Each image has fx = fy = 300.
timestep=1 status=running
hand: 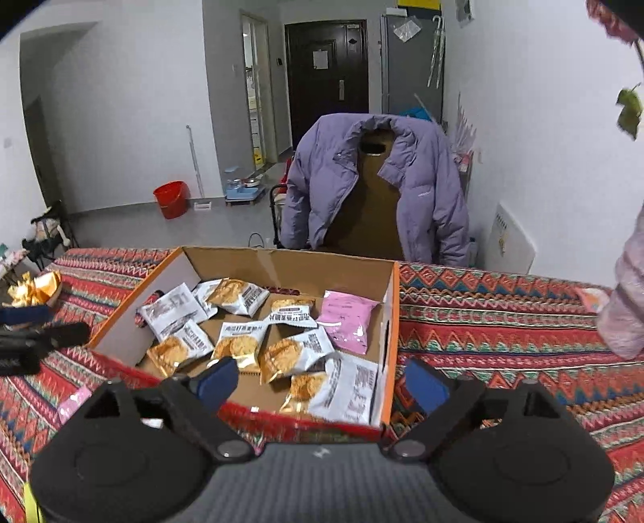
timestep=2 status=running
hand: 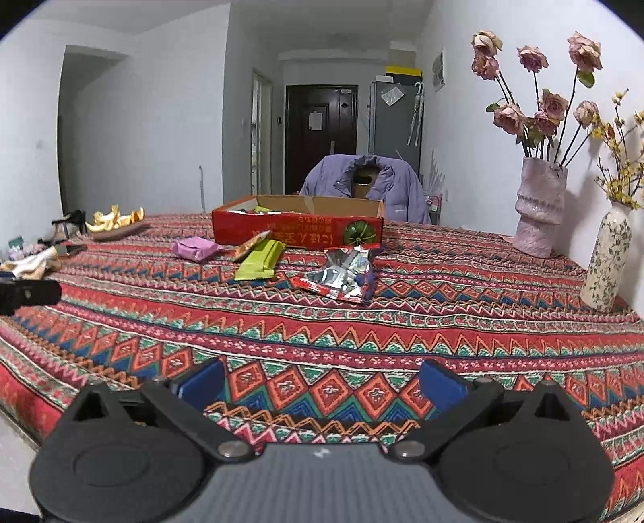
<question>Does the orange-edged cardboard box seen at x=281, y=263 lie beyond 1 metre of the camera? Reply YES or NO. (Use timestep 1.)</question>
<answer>NO</answer>
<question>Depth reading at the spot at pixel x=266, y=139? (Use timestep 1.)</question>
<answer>3.48 metres</answer>
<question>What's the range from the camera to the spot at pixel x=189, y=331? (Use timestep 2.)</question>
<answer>0.30 metres</answer>
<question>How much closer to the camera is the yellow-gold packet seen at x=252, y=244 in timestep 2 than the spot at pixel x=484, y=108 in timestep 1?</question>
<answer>0.73 metres</answer>
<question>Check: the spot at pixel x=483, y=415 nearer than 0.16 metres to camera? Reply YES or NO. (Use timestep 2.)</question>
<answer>YES</answer>
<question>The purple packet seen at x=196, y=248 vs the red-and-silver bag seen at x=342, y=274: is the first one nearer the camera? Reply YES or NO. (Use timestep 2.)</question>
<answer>NO</answer>
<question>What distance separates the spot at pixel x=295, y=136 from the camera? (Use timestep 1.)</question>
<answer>4.24 metres</answer>
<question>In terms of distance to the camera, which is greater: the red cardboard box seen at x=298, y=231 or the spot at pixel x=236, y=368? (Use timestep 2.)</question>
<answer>the red cardboard box seen at x=298, y=231</answer>
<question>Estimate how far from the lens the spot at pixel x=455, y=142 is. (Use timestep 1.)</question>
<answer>1.84 metres</answer>
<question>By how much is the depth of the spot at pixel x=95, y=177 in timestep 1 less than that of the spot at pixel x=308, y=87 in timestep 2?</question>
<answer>1.45 metres</answer>
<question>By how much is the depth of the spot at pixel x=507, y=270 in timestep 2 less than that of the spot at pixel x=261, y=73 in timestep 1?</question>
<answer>2.46 metres</answer>
